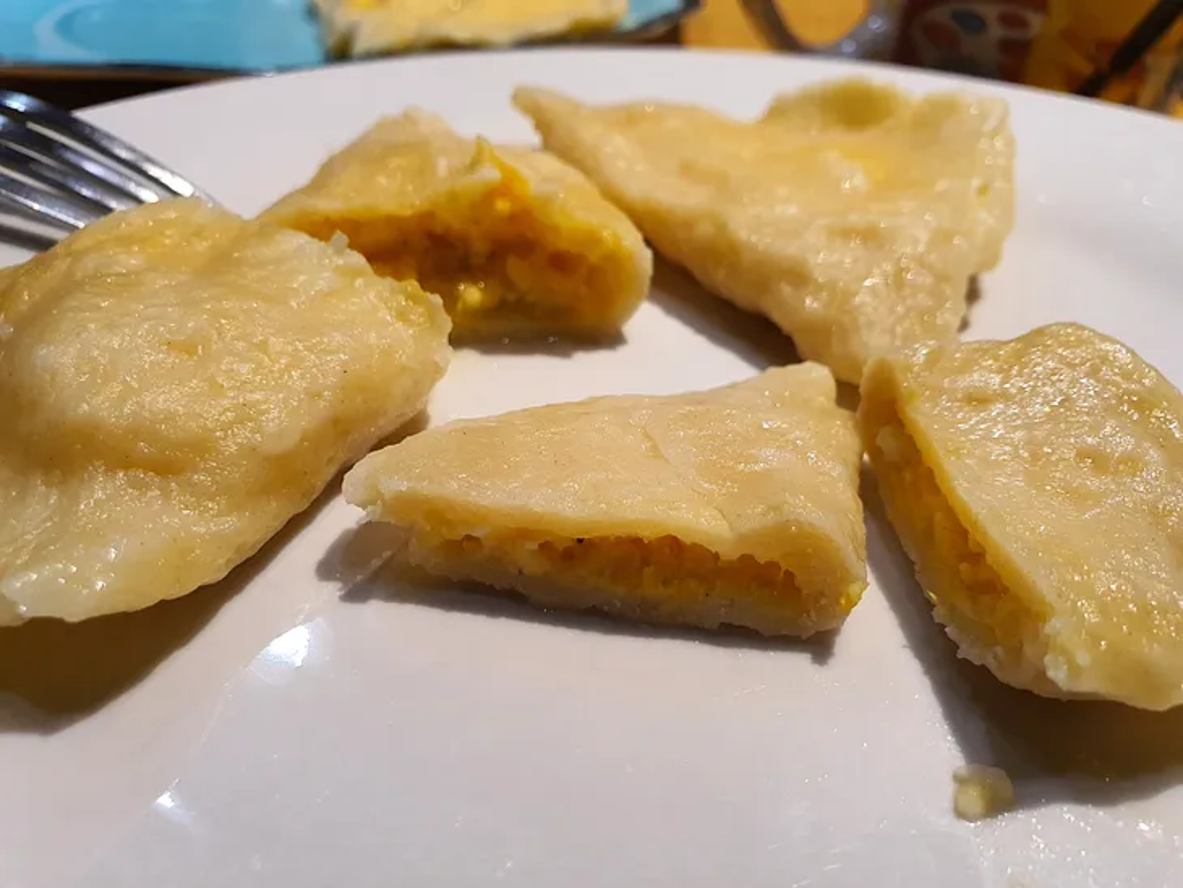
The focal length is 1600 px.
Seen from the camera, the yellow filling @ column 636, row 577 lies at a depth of 18.6 cm.
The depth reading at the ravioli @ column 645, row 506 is 18.2 cm.
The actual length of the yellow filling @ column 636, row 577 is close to 5.2 cm.
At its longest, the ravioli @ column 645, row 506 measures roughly 5.9 cm.
